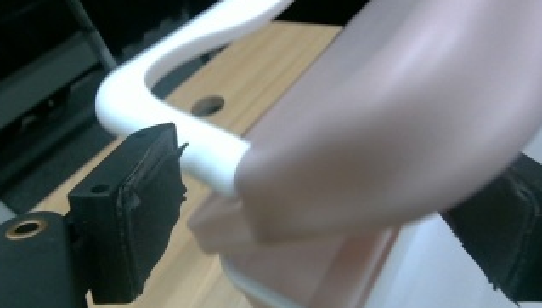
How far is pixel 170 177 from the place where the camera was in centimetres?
10.0

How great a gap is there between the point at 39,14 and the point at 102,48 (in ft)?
1.309

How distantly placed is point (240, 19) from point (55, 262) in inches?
5.46

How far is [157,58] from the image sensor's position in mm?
150

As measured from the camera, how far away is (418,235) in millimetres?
189

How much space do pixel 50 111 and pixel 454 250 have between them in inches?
89.75

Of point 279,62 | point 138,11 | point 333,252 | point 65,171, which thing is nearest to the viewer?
point 333,252

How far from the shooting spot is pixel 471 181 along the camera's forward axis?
6.7 cm

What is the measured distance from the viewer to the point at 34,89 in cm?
161.3

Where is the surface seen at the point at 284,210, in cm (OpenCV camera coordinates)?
(0.4, 1.5, 10.0)

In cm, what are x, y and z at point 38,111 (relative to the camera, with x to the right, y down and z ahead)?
(-124.2, -22.7, 199.2)

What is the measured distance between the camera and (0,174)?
5.705ft

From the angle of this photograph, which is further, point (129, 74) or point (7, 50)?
point (7, 50)

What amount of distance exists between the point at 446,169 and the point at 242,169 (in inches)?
2.23

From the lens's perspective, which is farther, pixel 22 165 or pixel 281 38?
pixel 22 165

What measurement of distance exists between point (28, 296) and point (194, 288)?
0.283 meters

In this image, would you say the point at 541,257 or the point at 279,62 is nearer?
the point at 541,257

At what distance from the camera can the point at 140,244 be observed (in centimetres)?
8.2

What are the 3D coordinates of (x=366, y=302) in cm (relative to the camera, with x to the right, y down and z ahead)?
(4.3, 6.7, 16.6)

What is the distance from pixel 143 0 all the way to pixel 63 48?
2.902ft

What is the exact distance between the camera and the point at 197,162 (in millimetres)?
110

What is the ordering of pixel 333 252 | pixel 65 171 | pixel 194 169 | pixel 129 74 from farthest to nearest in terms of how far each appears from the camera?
pixel 65 171, pixel 333 252, pixel 129 74, pixel 194 169

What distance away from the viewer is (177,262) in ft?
1.123
